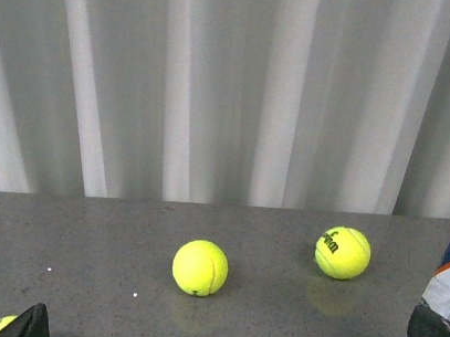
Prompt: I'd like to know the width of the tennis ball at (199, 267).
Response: 6.5 cm.

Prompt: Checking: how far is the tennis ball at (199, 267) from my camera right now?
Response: 50.5 cm.

